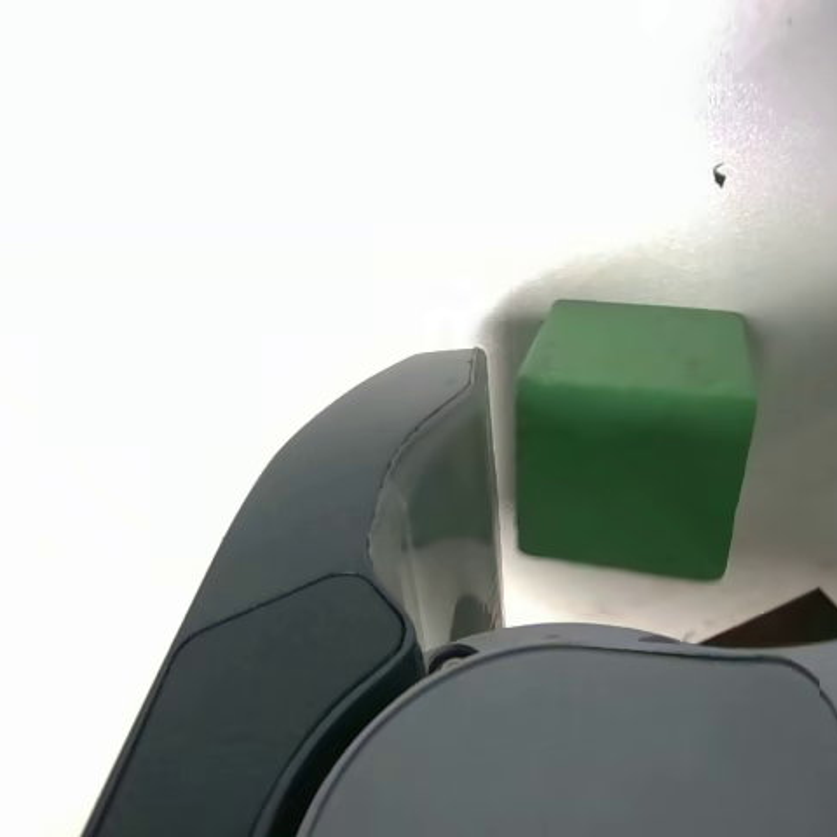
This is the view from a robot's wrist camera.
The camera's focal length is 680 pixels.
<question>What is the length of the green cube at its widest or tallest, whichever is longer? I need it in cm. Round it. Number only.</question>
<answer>5</answer>
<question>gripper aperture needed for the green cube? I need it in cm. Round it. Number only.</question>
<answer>4</answer>
